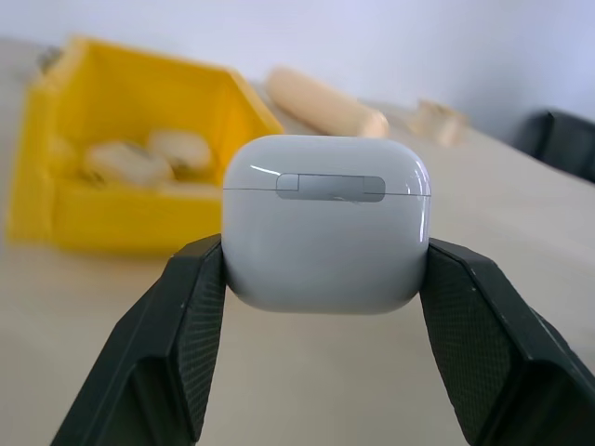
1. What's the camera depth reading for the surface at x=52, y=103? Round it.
7 inches.
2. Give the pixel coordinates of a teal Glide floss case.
No teal Glide floss case in view.
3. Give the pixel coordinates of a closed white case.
x=324, y=223
